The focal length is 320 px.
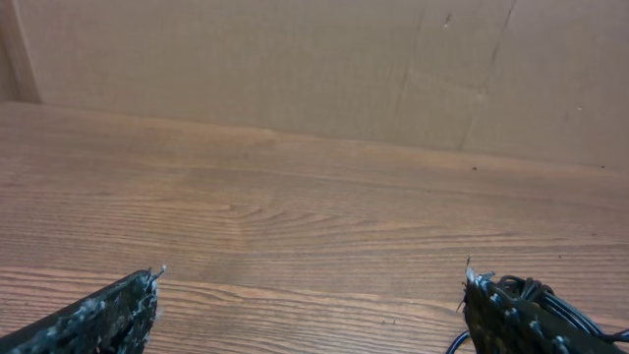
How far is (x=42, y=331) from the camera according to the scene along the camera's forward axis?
0.199 feet

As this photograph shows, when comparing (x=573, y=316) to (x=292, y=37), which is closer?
(x=573, y=316)

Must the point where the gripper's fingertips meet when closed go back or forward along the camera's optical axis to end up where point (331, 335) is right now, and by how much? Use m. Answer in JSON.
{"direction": "forward", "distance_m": 0.168}

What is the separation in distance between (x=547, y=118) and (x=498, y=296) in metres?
0.68

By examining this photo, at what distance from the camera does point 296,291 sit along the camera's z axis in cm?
29.9

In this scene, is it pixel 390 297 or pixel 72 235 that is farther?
pixel 72 235

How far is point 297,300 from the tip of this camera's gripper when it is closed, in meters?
0.21

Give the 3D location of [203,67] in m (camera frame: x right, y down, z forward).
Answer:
(-0.199, -0.197, 0.568)

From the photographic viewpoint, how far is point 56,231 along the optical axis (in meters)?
0.33

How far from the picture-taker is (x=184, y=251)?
32.6 centimetres

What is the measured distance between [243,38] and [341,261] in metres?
0.41

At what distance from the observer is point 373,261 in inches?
13.53

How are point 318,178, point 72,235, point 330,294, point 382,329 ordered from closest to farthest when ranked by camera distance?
point 382,329
point 330,294
point 72,235
point 318,178

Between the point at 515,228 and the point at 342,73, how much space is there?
0.37 m

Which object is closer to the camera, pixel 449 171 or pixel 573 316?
pixel 573 316

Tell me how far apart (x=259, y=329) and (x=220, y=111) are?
449 millimetres

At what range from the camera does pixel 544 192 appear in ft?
1.73

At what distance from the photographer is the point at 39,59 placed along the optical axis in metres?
0.56

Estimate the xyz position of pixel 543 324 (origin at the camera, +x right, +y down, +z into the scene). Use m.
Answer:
(0.047, 0.030, 0.065)

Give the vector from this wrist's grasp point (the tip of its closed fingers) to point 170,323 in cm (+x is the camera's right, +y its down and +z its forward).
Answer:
(-11.7, 8.4, 16.2)

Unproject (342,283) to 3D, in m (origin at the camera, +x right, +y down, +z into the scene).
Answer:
(0.026, 0.104, 0.312)

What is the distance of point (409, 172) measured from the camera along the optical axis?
1.741 feet

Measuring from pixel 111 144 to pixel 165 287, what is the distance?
1.061 feet

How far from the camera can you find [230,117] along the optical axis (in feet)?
2.01

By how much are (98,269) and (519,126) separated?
2.308 ft

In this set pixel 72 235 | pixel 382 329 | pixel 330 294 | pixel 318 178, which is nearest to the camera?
pixel 382 329

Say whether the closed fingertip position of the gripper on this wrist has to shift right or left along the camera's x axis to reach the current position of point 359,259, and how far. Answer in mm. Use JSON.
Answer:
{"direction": "right", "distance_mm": 48}
